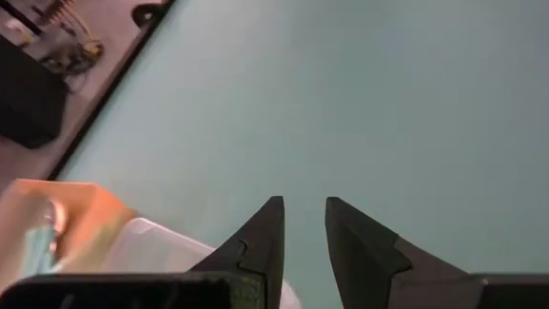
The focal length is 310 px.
From the viewpoint of this photo, the surface at [518, 173] is 26 centimetres away.
In this image, the depth of the surface at [132, 89] is roughly 56 centimetres.
From the look of it, the surface at [51, 29] is 304 centimetres from the camera.
